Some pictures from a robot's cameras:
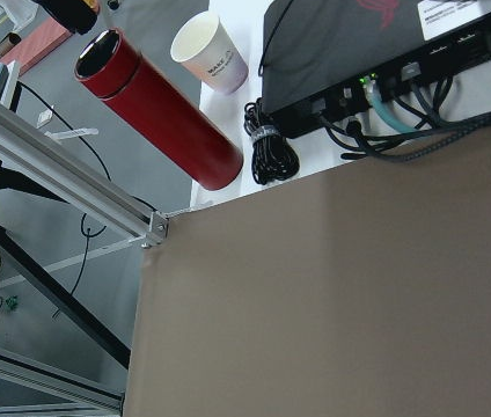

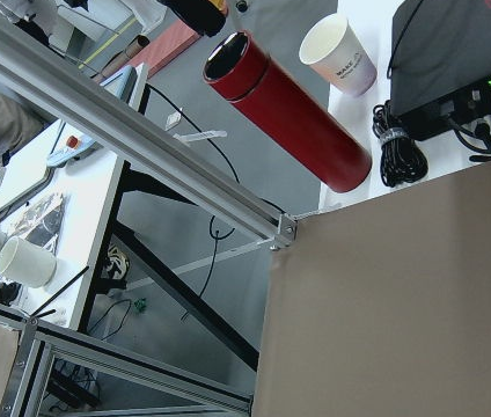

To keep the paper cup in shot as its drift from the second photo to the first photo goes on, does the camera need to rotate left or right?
left
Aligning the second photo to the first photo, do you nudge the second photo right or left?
left
